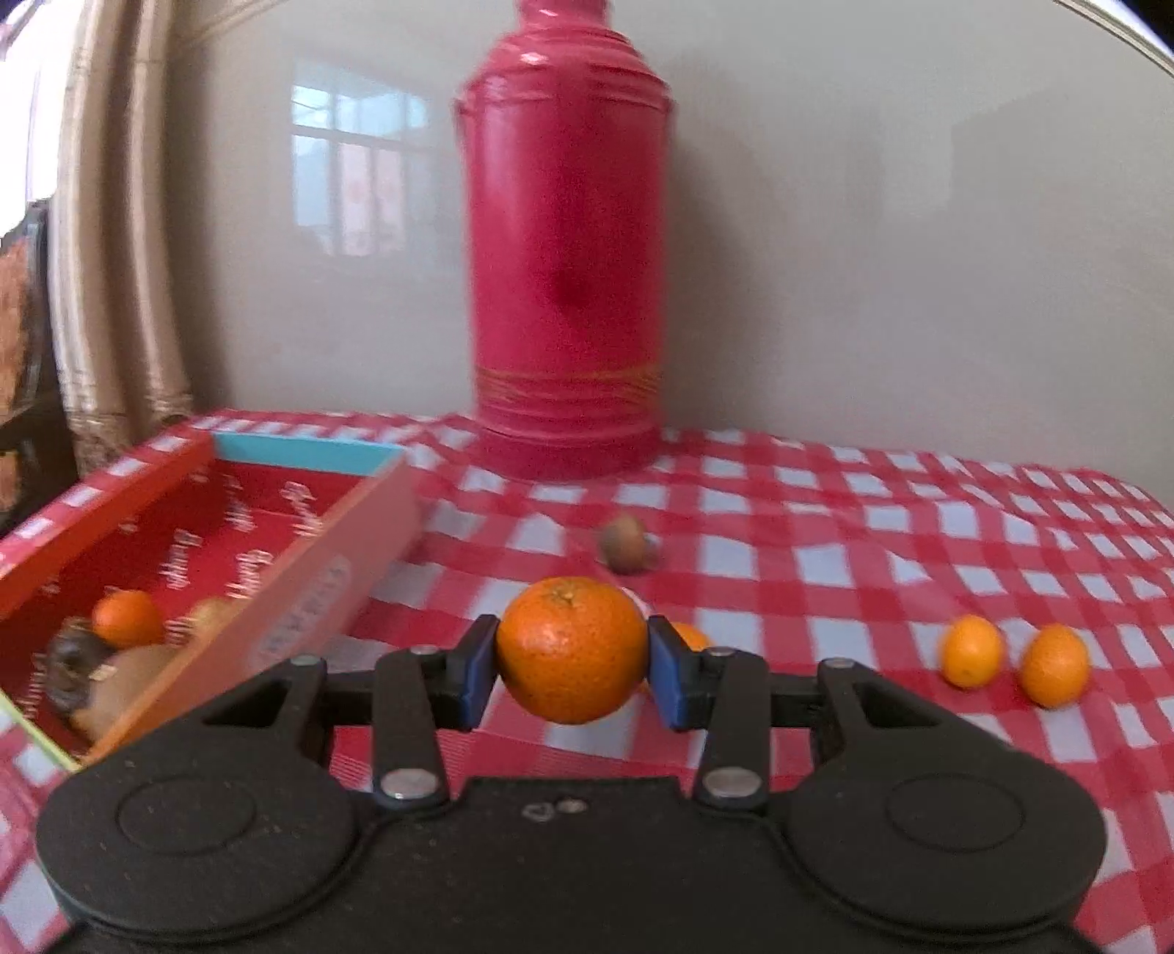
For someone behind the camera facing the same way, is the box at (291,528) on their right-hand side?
no
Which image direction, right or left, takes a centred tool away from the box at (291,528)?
right
